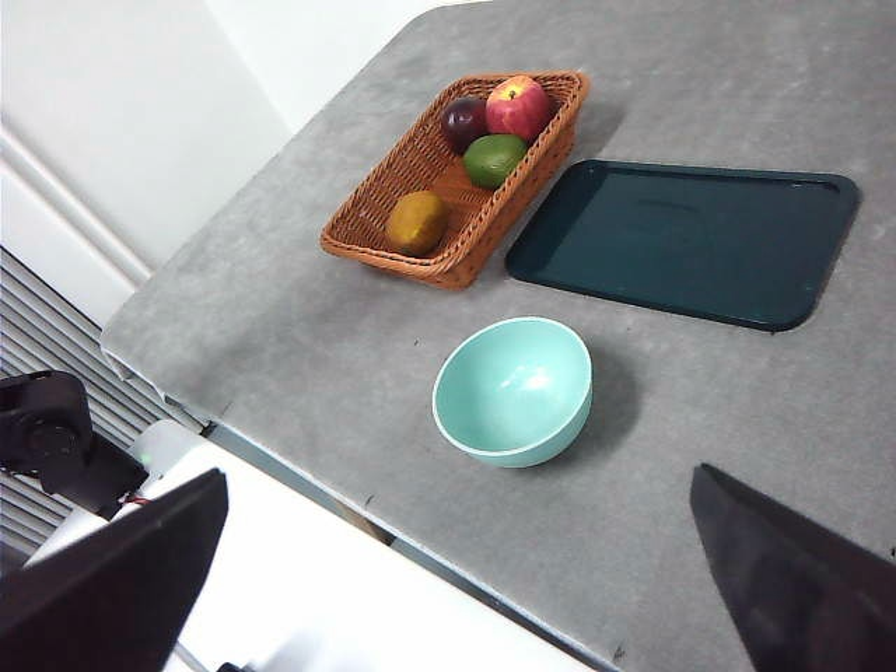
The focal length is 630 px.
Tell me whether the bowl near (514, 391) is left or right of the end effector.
right
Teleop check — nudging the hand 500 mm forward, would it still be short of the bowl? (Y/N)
N
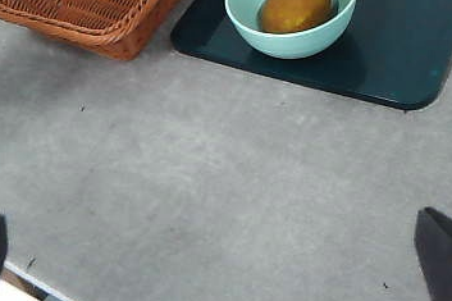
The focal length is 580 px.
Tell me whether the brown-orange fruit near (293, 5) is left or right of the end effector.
right
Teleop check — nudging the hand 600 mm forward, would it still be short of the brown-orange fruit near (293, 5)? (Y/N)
N
